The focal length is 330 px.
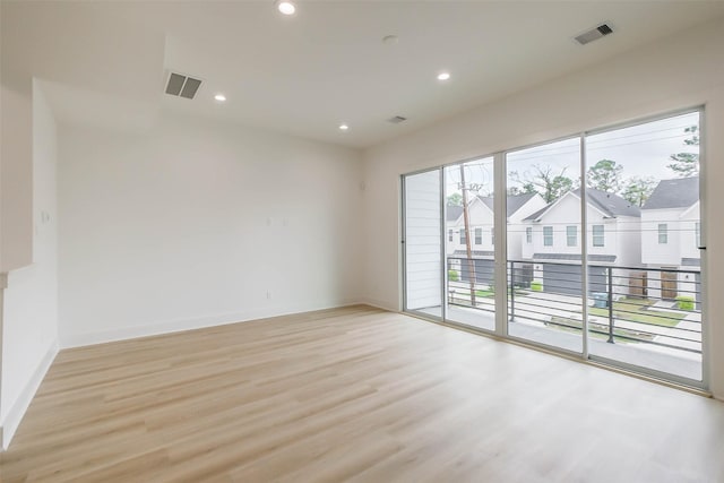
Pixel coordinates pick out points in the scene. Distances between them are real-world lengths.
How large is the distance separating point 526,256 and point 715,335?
1.69m

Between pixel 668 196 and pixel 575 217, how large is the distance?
29.3 inches

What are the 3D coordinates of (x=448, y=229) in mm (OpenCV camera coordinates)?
(1310, -188, 4941)

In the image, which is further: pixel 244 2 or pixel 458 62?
pixel 458 62

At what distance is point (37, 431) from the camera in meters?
2.16

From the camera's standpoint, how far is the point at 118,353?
3627 millimetres

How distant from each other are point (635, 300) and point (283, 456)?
3390 millimetres

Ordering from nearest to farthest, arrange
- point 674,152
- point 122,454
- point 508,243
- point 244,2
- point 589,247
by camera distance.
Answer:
point 122,454, point 244,2, point 674,152, point 589,247, point 508,243

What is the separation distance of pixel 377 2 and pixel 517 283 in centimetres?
337

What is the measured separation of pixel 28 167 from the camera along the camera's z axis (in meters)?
2.72

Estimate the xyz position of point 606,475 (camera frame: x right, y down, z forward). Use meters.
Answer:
(1.29, 1.24, 1.72)

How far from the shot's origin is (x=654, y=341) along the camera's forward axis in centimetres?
305

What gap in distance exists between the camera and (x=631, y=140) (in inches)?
122

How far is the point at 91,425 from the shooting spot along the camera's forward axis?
2232mm

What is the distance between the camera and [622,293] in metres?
3.21

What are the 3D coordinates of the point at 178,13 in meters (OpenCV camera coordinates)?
(-1.39, -1.73, 2.47)

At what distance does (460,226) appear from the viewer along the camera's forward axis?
4.76 m

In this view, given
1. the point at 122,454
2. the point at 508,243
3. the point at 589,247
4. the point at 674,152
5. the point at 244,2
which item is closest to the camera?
the point at 122,454

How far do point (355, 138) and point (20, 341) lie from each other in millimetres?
4800

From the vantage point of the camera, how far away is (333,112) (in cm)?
448

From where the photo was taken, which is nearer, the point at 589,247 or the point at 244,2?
the point at 244,2

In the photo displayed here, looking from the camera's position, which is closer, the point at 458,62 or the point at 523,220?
the point at 458,62

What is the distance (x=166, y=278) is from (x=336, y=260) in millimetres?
2708
